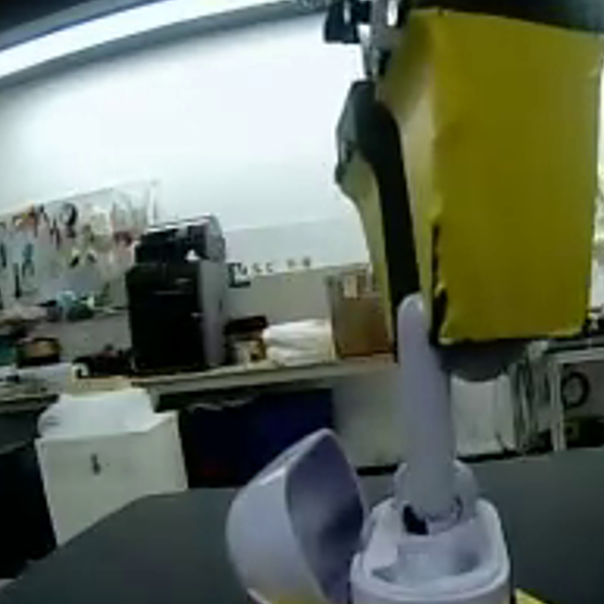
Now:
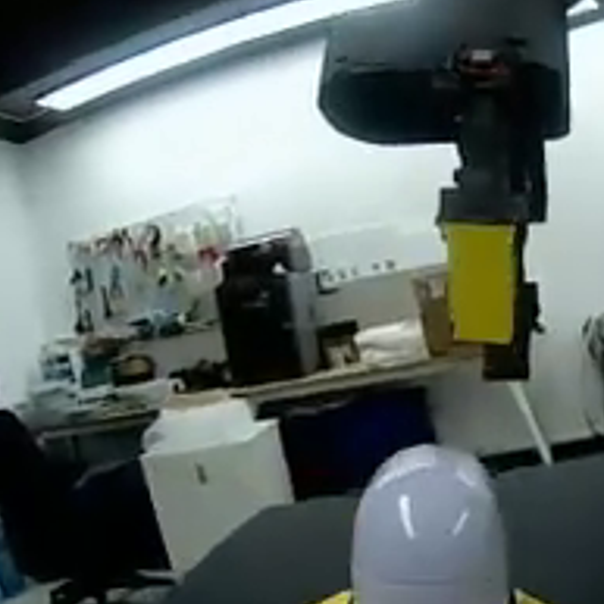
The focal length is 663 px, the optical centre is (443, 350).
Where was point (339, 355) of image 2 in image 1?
[245, 350]
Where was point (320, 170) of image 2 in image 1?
[243, 160]
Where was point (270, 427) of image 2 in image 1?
[169, 419]
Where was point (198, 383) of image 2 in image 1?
[102, 369]
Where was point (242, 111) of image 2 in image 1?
[170, 93]
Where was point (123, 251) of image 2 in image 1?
[39, 229]
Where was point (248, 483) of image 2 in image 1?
[143, 475]
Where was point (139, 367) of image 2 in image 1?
[44, 350]
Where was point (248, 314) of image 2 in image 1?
[160, 301]
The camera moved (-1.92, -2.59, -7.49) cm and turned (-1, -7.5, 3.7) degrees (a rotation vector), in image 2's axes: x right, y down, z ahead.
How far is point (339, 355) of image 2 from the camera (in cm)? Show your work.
Same point in image 1: (245, 350)
Lens distortion: too large to triangulate
Estimated depth ~ 293.3 cm
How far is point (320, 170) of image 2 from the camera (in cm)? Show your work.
Same point in image 1: (243, 160)
Lens distortion: too large to triangulate
Estimated depth ~ 324.9 cm
